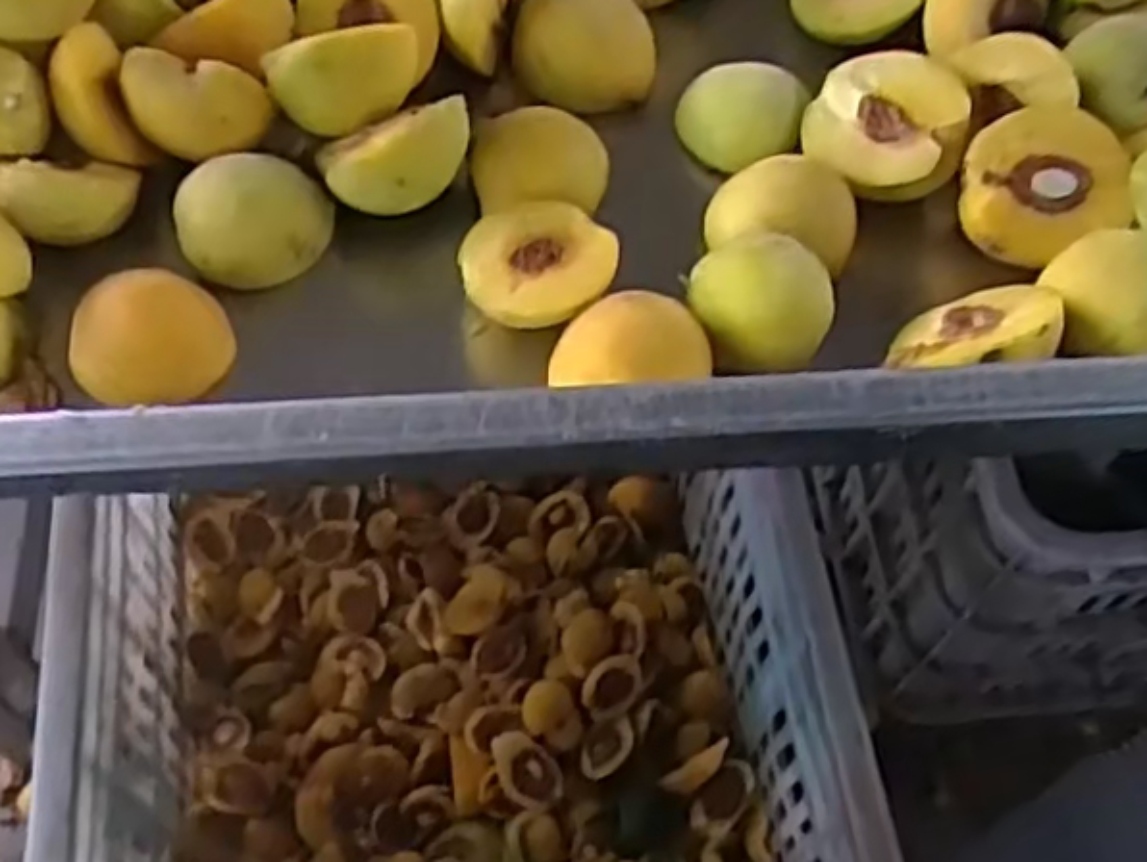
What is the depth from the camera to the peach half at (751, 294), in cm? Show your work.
Edge pixels: (686, 300), (835, 300)
Physical size across the view ≈ 5.5 cm
Size in the image = 835 - 686 = 149 px
Focal length ≈ 1180 px
Distance from the camera = focal length × physical size / size in the image = 1180 × 5.5 / 149 = 43.6 cm
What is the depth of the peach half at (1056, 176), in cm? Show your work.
Edge pixels: (958, 196), (1131, 195)
Physical size across the view ≈ 6.9 cm
Size in the image = √((1131 - 958)² + (196 - 195)²) = 173 px
Distance from the camera = focal length × physical size / size in the image = 1180 × 6.9 / 173 = 47.1 cm
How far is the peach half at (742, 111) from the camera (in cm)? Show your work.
Edge pixels: (674, 113), (803, 113)
Physical size across the view ≈ 5.6 cm
Size in the image = 803 - 674 = 129 px
Distance from the camera = focal length × physical size / size in the image = 1180 × 5.6 / 129 = 51.2 cm
